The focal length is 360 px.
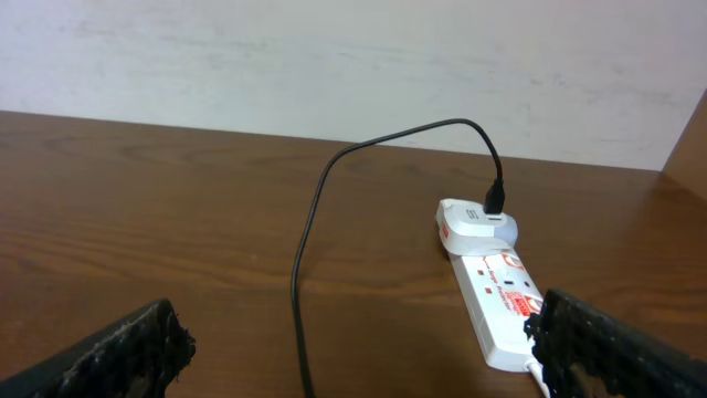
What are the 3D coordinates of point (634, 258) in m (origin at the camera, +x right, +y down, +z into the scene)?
(0.331, 0.071, 0.413)

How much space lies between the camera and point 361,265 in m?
0.35

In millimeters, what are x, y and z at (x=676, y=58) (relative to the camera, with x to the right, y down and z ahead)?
(497, -212, 542)

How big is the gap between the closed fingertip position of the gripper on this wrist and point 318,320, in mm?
210

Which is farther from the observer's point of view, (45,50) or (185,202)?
(45,50)

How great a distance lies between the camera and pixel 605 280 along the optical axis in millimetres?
373

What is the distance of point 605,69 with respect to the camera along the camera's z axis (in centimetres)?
55.0

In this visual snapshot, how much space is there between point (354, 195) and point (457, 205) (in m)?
0.15

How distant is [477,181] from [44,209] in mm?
545

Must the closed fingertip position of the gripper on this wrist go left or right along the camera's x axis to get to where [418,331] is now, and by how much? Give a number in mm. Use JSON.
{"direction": "right", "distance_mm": 55}

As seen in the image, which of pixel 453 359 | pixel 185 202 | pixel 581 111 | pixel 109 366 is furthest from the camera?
pixel 581 111

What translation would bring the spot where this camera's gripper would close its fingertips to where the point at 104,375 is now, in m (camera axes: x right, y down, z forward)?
(-0.048, 0.000, -0.025)

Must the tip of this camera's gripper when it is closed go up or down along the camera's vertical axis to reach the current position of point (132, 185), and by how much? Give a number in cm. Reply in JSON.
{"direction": "up", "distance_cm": 5.0}

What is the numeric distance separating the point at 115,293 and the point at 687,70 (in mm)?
811

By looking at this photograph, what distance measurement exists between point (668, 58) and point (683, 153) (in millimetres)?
168

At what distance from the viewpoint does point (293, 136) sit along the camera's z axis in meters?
0.61

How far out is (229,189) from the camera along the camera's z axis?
45.3 centimetres

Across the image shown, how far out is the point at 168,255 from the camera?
13.42 inches

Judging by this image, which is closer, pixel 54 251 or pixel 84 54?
pixel 54 251

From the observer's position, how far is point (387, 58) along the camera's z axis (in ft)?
1.79

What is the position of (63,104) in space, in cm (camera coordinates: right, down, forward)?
(-47.5, -15.4, 58.7)

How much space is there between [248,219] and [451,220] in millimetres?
219

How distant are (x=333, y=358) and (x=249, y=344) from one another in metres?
0.06

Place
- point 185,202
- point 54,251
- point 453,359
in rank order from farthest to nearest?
1. point 185,202
2. point 54,251
3. point 453,359

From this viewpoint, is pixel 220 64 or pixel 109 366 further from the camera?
pixel 220 64

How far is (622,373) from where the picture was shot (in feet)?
0.21

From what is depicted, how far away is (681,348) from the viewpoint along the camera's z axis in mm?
306
